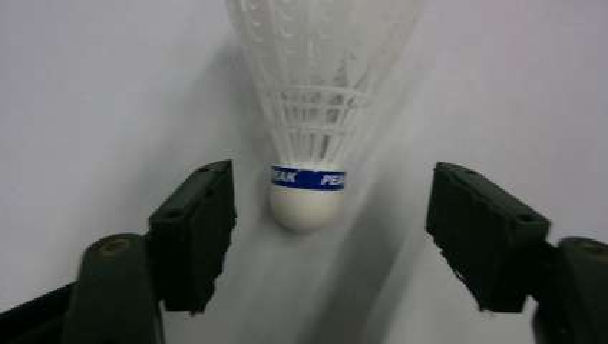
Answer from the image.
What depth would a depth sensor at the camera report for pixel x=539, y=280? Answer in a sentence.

Along the camera's viewing axis, pixel x=539, y=280 is 6.5 centimetres out.

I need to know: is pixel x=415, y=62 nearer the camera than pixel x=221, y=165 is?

nope

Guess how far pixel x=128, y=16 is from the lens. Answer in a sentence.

The depth of pixel x=128, y=16 is 13.6 centimetres.

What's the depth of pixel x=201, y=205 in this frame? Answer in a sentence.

Pixel x=201, y=205 has a depth from the camera of 7.2 centimetres.

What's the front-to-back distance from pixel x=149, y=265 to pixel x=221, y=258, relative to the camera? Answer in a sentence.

The range offset of pixel x=221, y=258 beyond pixel x=149, y=265 is 2.5 centimetres.

